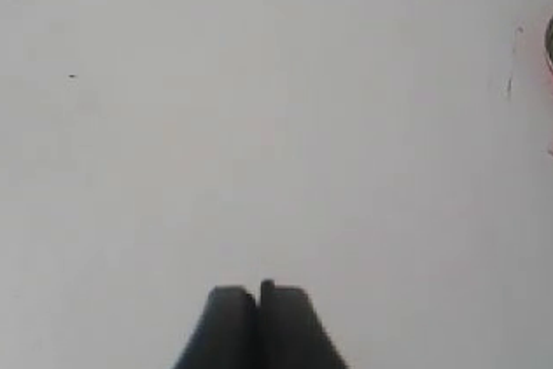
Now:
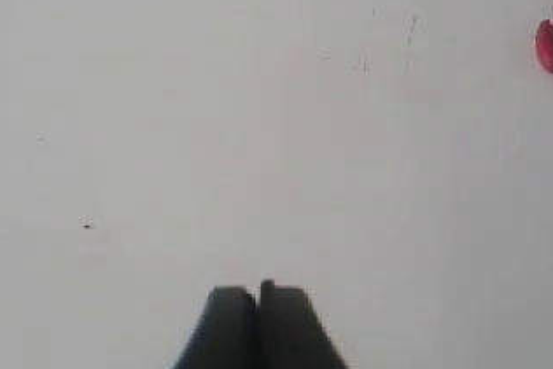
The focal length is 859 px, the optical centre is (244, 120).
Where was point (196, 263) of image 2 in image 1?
[171, 106]
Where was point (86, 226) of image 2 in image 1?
[70, 77]
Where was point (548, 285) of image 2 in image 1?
[471, 111]
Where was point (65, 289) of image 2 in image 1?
[59, 134]
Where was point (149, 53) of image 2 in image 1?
out of view
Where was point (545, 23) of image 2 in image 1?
out of view
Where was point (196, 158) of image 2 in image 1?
[164, 7]
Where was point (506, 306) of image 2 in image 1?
[435, 131]
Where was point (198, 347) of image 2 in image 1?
on the gripper
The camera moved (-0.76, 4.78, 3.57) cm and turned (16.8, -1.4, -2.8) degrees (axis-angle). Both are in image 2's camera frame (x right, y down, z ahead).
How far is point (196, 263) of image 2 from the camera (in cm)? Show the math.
Match in image 1: (171, 106)
Lens distortion: small
With the camera's turn undone = (171, 106) rotated by (-16.8, 1.4, 2.8) degrees = (184, 361)
Shift in y = 361 − 263 = 98 px
Pixels from centre = 361 − 120 = 241 px
Depth = (focal length × move down − pixels from centre × move ahead) ÷ shift = (859 × 4.78 − 241 × 3.57) ÷ 98 = (4106.02 − 860.37) ÷ 98 = 3245.65 ÷ 98 = 33.1 cm
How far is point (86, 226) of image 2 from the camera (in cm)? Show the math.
Match in image 1: (70, 77)
Lens distortion: small
With the camera's turn undone = (70, 77) rotated by (-16.8, 1.4, 2.8) degrees = (83, 324)
Shift in y = 324 − 226 = 98 px
Pixels from centre = 324 − 120 = 204 px
Depth = (focal length × move down − pixels from centre × move ahead) ÷ shift = (859 × 4.78 − 204 × 3.57) ÷ 98 = (4106.02 − 728.28) ÷ 98 = 3377.74 ÷ 98 = 34.5 cm
